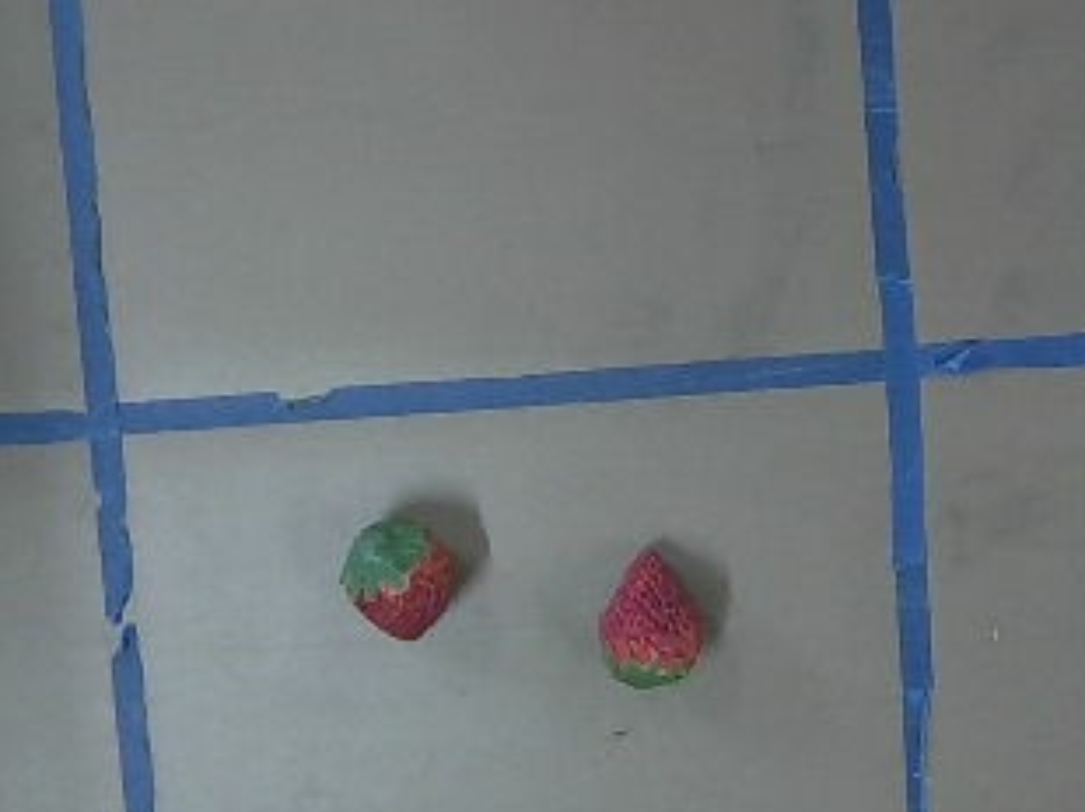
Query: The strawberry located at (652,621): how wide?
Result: The real-world width of the strawberry located at (652,621) is close to 30mm.
